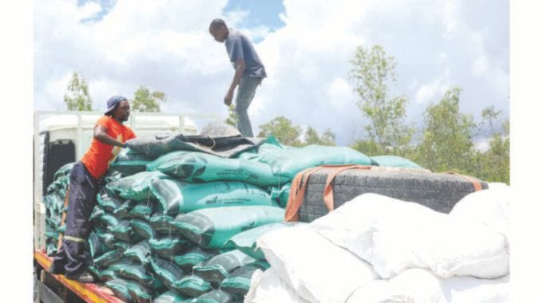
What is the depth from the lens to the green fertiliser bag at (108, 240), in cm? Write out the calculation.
Opposite edges: (97, 234), (115, 244)
Actual size parallel to the image plane ~ 14.0 cm
Apparent size = sqrt((115 - 97)**2 + (244 - 234)**2) = 21 px
Focal length ~ 560 px
Depth = focal length * actual size / apparent size = 560 * 14.0 / 21 = 373.3 cm
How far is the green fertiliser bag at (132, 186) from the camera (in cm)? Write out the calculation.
Opposite edges: (110, 192), (167, 175)
Actual size parallel to the image plane ~ 35.1 cm
Apparent size = sqrt((167 - 110)**2 + (192 - 175)**2) = 59 px
Depth = focal length * actual size / apparent size = 560 * 35.1 / 59 = 333.2 cm
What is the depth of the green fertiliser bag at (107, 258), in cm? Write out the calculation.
Opposite edges: (94, 266), (121, 251)
Actual size parallel to the image plane ~ 20.4 cm
Apparent size = sqrt((121 - 94)**2 + (266 - 251)**2) = 31 px
Depth = focal length * actual size / apparent size = 560 * 20.4 / 31 = 368.5 cm
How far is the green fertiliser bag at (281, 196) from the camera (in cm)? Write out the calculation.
Opposite edges: (284, 184), (284, 207)
Actual size parallel to the image plane ~ 14.0 cm
Apparent size = 207 - 184 = 23 px
Depth = focal length * actual size / apparent size = 560 * 14.0 / 23 = 340.9 cm
